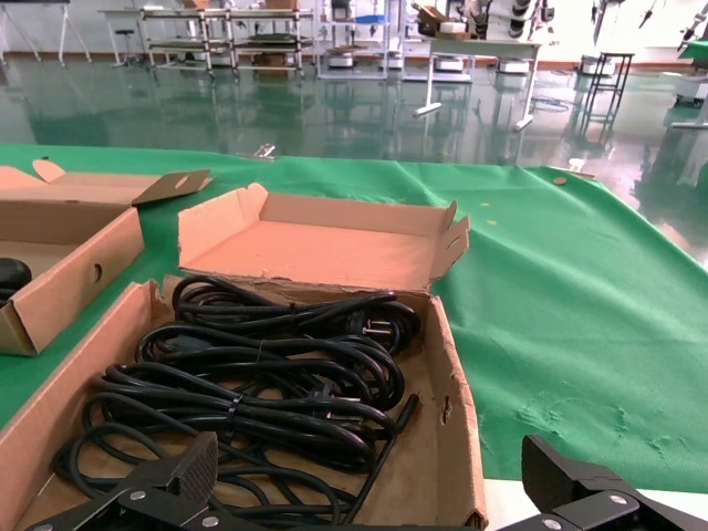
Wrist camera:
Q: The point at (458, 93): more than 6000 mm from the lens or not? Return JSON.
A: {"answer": false}
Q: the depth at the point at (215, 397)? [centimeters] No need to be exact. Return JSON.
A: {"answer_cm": 27}
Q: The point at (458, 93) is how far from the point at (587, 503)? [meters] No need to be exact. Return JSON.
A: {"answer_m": 4.14}
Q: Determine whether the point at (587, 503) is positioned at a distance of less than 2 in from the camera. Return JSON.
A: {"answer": false}
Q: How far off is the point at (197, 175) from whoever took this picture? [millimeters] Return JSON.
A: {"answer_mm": 577}
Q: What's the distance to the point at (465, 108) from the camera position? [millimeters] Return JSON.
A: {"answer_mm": 3479}
